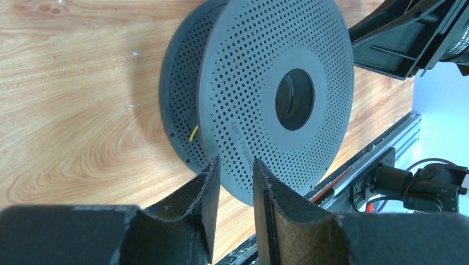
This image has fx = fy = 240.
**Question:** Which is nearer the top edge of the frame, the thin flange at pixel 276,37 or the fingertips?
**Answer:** The thin flange at pixel 276,37.

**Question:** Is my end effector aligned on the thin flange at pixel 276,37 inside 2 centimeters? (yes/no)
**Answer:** No.

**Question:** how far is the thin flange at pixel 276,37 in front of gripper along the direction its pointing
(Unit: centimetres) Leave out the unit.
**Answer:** 8.8

